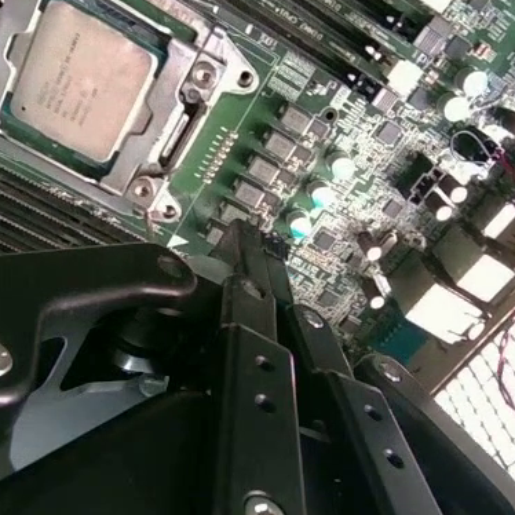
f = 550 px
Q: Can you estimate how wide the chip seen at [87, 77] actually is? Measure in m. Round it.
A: 0.04 m
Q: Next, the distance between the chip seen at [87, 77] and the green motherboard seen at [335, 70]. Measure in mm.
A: 82 mm
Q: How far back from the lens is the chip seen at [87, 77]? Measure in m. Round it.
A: 0.18 m
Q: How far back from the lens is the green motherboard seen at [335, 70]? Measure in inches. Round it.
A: 7 in
